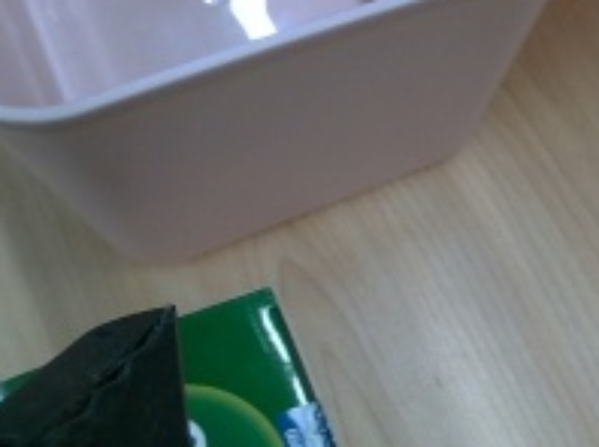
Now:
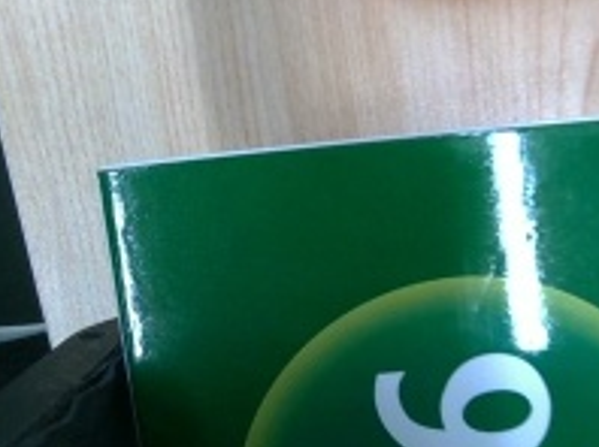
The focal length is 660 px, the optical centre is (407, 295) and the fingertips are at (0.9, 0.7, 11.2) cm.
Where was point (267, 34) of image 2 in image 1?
[85, 309]
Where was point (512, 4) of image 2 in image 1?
[226, 257]
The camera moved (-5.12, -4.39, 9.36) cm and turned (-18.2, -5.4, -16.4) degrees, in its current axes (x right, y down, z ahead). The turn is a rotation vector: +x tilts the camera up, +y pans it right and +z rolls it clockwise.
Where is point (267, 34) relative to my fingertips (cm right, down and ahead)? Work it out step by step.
Match in image 1: (85, 309)
Lens distortion: small
With the camera's turn undone = (85, 309) rotated by (18.2, 5.4, 16.4) degrees = (180, 13)
Shift in x = 180 − 267 = -87 px
Pixels from centre = 180 − 407 = -227 px
Depth = (focal length × move right − pixels from centre × move ahead) / shift = (660 × (-5.12) − (-227) × 9.36) / (-87) = (-3379.2 − (-2124.72)) / (-87) = -1254.48 / (-87) = 14.4 cm
Right of the camera = (x − centre x) × depth / focal length = (267 − 407) × 14.4 / 660 = -3.1 cm
Down from the camera = (y − centre y) × depth / focal length = (34 − 295) × 14.4 / 660 = -5.7 cm
Offset = (right, down, depth) − fingertips = (-3.1, -5.7, 14.4) − (0.9, 0.7, 11.2) = (-4.0, -6.4, 3.2) cm
Would the fingertips close on that exact spot? no
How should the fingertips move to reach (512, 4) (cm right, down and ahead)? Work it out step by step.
Match in image 1: (226, 257)
Lens distortion: small
With the camera's turn undone = (226, 257) rotated by (18.2, 5.4, 16.4) degrees = (329, -5)
Shift in x = 329 − 512 = -183 px
Pixels from centre = 329 − 407 = -78 px
Depth = (focal length × move right − pixels from centre × move ahead) / shift = (660 × (-5.12) − (-78) × 9.36) / (-183) = (-3379.2 − (-730.08)) / (-183) = -2649.12 / (-183) = 14.5 cm
Right of the camera = (x − centre x) × depth / focal length = (512 − 407) × 14.5 / 660 = 2.3 cm
Down from the camera = (y − centre y) × depth / focal length = (4 − 295) × 14.5 / 660 = -6.4 cm
Offset = (right, down, depth) − fingertips = (2.3, -6.4, 14.5) − (0.9, 0.7, 11.2) = (1.4, -7.1, 3.3) cm
Would the fingertips close on that exact spot? no
